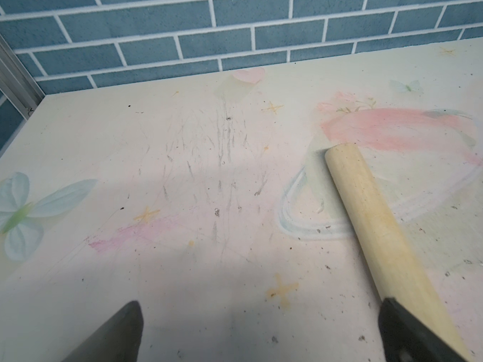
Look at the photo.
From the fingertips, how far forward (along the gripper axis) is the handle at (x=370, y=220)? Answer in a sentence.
Counting only the direction the gripper points, the handle at (x=370, y=220) is ahead of the jaw tips by 8.6 cm.
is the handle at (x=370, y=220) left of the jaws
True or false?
False
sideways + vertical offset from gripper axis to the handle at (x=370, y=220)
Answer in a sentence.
In the gripper frame, pointing the fingers straight at the handle at (x=370, y=220) calls for a shift of 8.6 cm to the right and 3.1 cm down.
